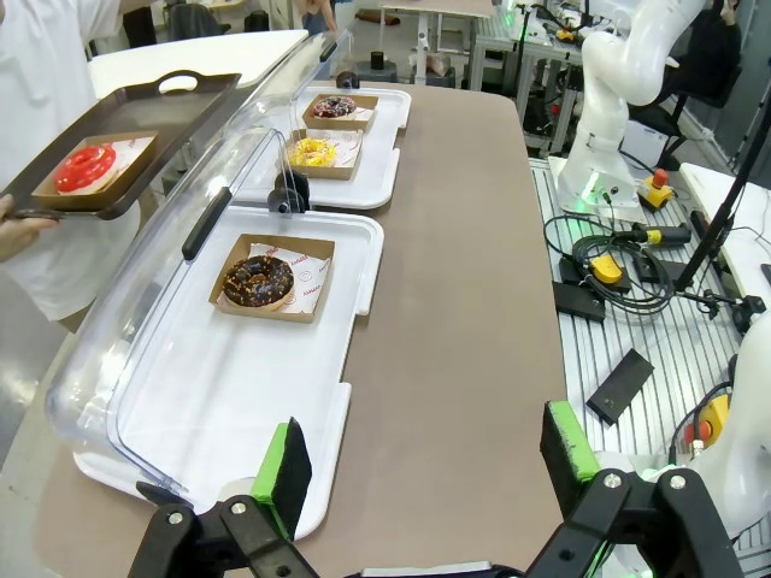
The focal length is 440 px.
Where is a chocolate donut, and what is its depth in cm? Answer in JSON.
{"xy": [258, 282], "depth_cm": 54.9}
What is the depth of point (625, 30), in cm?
173.1
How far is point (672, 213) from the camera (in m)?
0.947
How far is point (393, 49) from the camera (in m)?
3.588
